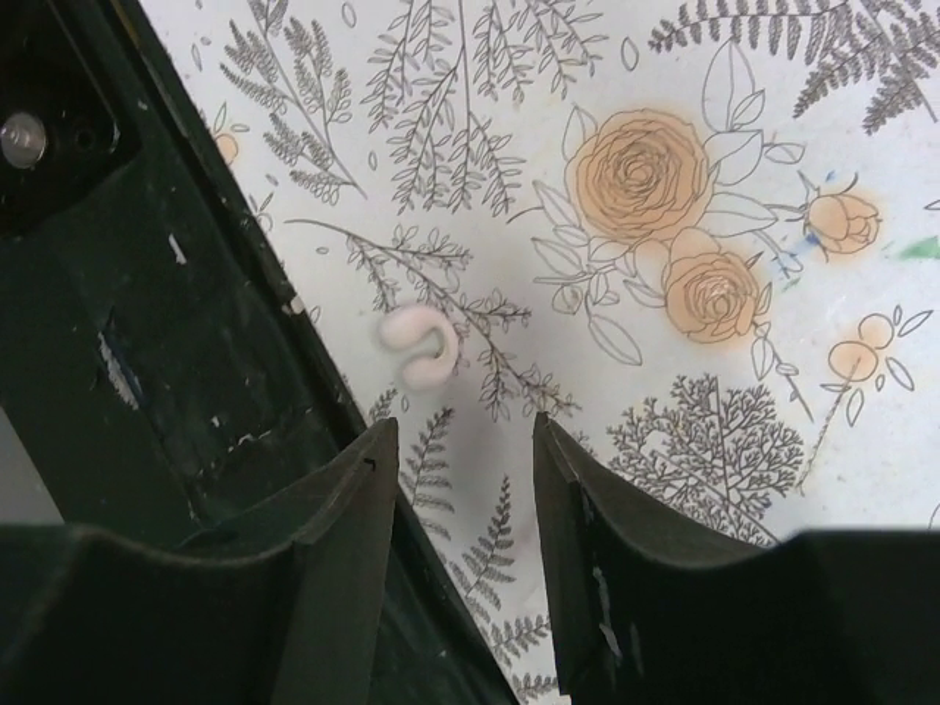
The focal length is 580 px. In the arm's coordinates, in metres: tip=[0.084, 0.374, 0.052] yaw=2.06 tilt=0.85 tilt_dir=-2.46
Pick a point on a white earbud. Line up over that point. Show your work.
White earbud: pixel (406, 326)
Where the gripper would land: (491, 413)
Offset right in the picture ≈ -0.028 m
Offset up in the picture ≈ 0.028 m
Picture right, in the arm's axes = (cos(yaw), sin(yaw)) = (cos(2.06), sin(2.06)) = (-0.470, 0.883)
Picture up, in the arm's axes = (-sin(yaw), cos(yaw)) = (-0.883, -0.470)
Move = offset right × picture right + offset up × picture up = -0.028 × (-0.470, 0.883) + 0.028 × (-0.883, -0.470) = (-0.012, -0.038) m
Goal = tip + move = (0.084, 0.374) + (-0.012, -0.038) = (0.072, 0.336) m
Length of the move = √((-0.012)² + (-0.038)²) = 0.040 m
Lined up already (within 0.02 m)? 0.040 ≥ 0.02, so no
